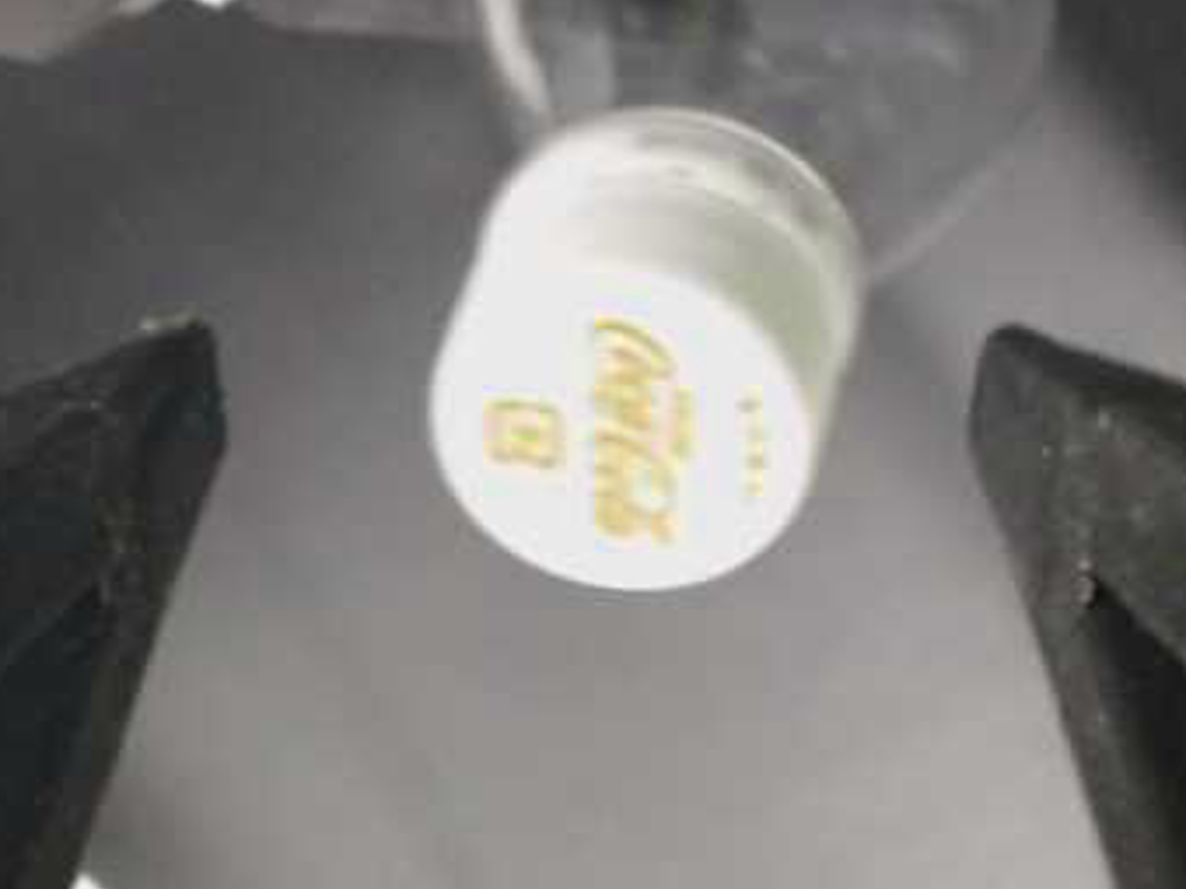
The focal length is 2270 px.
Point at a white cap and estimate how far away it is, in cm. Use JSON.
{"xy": [652, 327], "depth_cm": 17.8}
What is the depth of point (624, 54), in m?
0.239
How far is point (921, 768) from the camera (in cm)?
44.6
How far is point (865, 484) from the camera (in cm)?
41.6
